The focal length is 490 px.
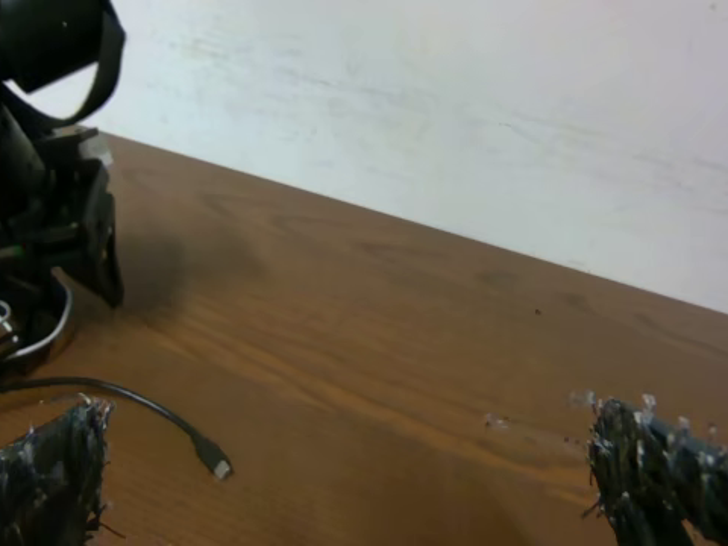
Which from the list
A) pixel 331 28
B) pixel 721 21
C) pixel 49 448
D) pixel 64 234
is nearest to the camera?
pixel 49 448

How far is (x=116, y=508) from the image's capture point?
0.24 m

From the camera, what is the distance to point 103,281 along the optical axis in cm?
30.4

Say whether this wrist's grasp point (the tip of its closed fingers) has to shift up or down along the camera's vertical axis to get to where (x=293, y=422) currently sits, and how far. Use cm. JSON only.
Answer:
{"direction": "down", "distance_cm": 6.1}

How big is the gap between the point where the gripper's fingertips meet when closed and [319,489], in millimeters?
202

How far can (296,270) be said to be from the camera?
0.47 m

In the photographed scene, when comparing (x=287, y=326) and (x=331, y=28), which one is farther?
(x=331, y=28)

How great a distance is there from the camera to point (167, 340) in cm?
35.2

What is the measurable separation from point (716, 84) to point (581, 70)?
0.12m

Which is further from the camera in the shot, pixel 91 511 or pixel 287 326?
pixel 287 326

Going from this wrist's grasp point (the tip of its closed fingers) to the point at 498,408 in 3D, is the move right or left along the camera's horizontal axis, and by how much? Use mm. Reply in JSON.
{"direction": "right", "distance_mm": 103}

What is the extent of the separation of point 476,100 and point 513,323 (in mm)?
237

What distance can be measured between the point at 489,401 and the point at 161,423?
22.7 cm

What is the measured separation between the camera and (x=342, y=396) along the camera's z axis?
13.42 inches

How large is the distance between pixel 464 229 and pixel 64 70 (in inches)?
17.46

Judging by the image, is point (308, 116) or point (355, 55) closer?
point (355, 55)

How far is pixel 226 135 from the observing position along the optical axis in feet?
2.03

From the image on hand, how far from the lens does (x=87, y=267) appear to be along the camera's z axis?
0.28 meters

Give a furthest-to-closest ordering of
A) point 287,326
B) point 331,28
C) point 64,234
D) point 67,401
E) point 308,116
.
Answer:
point 308,116 → point 331,28 → point 287,326 → point 67,401 → point 64,234

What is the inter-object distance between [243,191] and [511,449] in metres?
0.41

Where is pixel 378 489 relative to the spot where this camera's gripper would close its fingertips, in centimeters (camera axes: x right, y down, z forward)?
(1.4, 9.0, 18.9)

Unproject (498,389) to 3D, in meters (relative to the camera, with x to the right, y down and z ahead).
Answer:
(0.102, 0.089, 0.381)

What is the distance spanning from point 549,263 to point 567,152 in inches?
5.14

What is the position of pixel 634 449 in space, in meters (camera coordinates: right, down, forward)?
(0.044, 0.029, 0.081)

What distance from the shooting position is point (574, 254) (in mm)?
567

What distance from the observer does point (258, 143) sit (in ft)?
2.00

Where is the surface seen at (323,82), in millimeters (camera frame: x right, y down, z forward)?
(-46, -217, 557)
